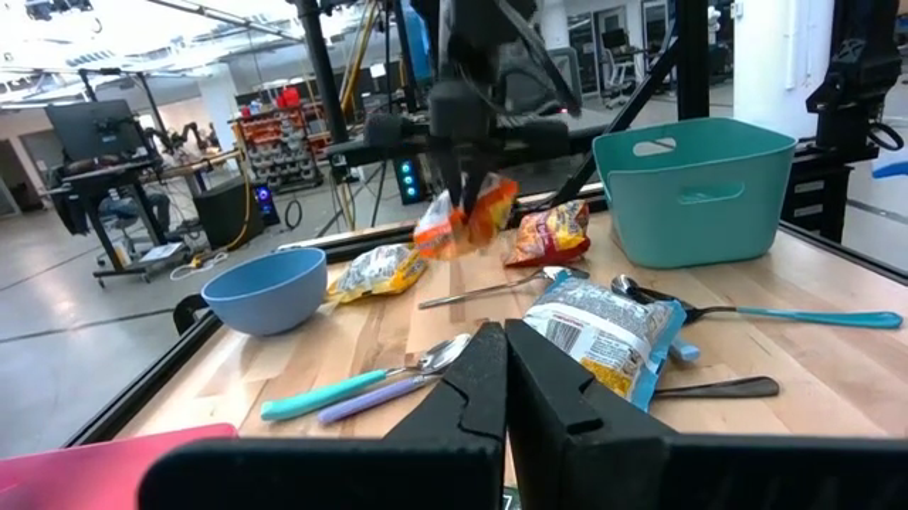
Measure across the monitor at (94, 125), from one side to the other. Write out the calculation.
Real span ≈ 36.7 cm
Edge pixels: (92, 102), (97, 157)
Span in the image = sqrt((97 - 92)^2 + (157 - 102)^2) = 55 px
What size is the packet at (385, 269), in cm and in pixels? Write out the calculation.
Real span ≈ 11.8 cm
Edge pixels: (336, 279), (424, 262)
Span in the image = sqrt((424 - 336)^2 + (279 - 262)^2) = 90 px
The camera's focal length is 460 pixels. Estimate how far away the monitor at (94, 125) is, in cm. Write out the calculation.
Distance from the camera = focal length * real span / span in the image = 460 * 36.7 / 55 = 306.9 cm
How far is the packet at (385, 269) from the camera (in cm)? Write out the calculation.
Distance from the camera = focal length * real span / span in the image = 460 * 11.8 / 90 = 60.3 cm
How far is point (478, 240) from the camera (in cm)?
48.7
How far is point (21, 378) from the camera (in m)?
2.197
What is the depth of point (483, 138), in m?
0.419
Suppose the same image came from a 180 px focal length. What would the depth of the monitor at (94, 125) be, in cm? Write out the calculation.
Distance from the camera = focal length * real span / span in the image = 180 * 36.7 / 55 = 120.1 cm
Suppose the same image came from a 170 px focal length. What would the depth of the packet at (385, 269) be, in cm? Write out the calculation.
Distance from the camera = focal length * real span / span in the image = 170 * 11.8 / 90 = 22.3 cm
